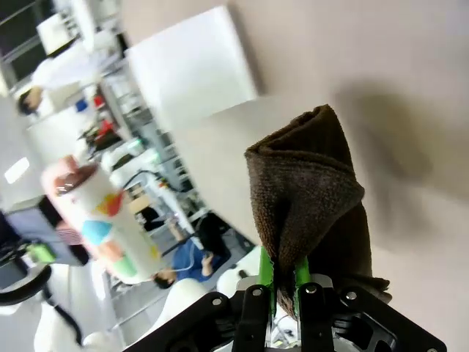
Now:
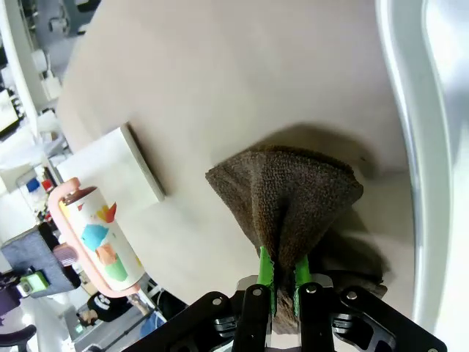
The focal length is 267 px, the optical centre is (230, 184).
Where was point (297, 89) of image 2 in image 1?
out of view
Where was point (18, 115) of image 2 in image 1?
[70, 37]
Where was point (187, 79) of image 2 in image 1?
out of view
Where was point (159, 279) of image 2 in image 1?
[214, 202]
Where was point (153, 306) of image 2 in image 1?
[191, 232]
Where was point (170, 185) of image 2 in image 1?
[272, 82]
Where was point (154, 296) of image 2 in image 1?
[194, 221]
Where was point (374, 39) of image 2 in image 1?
out of view
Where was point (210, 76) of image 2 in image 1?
out of view
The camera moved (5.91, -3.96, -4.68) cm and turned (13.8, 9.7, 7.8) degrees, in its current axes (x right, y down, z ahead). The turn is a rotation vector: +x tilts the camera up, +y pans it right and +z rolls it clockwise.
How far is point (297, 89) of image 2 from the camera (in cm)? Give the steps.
In image 1: out of view, so can't triangulate
Depth by eye ≈ 13.6 cm
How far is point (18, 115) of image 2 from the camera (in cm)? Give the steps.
In image 1: (70, 37)
Lens distortion: too large to triangulate
Depth by eye ≈ 341.2 cm
